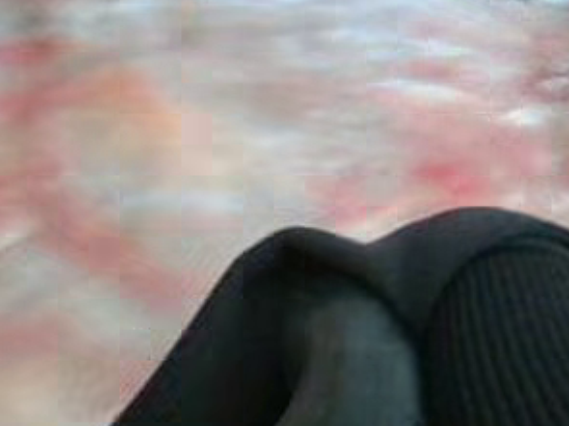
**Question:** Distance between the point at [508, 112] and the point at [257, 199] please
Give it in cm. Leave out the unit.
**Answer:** 23

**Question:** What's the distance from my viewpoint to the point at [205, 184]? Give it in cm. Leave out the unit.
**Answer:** 32

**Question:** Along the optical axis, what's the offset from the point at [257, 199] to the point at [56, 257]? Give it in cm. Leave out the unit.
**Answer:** -5

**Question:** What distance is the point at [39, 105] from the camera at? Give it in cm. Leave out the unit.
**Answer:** 38

